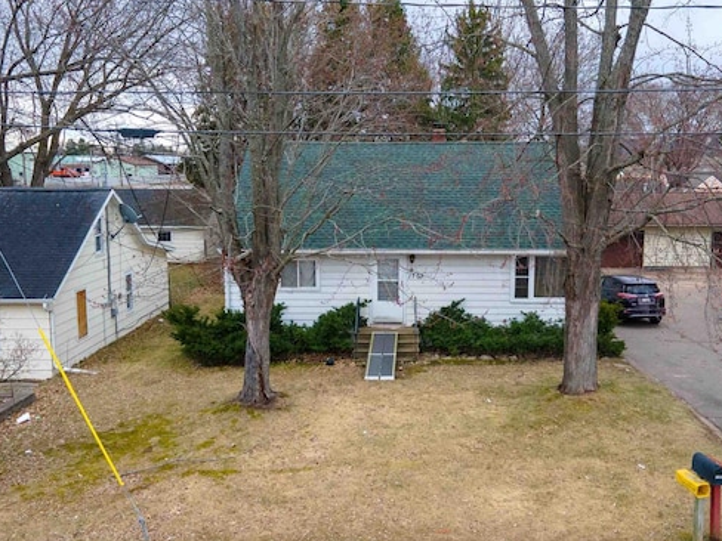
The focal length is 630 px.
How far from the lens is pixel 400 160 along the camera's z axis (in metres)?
18.0

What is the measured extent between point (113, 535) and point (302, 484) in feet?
7.89

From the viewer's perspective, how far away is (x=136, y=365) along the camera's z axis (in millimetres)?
15759

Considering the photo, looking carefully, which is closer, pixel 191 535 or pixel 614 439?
pixel 191 535

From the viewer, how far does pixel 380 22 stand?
63.5ft

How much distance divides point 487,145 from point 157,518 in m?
13.5

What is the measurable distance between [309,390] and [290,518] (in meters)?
5.40

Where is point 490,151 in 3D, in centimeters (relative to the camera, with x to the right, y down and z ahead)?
(372, -342, 1792)

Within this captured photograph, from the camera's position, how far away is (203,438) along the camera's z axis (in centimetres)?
1061

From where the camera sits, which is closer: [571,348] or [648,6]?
[648,6]

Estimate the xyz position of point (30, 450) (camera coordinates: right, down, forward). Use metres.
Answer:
(-5.26, 2.86, 10.43)

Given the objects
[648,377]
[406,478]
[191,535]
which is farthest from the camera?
[648,377]

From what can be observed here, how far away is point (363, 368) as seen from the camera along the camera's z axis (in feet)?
48.8

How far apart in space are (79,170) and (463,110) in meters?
35.7

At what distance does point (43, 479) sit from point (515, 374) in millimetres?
9413

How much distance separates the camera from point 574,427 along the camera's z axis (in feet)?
34.7

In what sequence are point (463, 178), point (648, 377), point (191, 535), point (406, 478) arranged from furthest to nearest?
point (463, 178) → point (648, 377) → point (406, 478) → point (191, 535)

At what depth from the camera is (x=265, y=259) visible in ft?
37.8

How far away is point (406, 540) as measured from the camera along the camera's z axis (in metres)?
7.17

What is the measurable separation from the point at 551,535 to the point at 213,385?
8639 millimetres

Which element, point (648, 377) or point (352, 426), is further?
point (648, 377)

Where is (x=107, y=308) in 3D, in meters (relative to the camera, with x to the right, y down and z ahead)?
(-6.89, 1.02, 17.61)

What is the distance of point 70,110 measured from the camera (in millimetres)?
20953
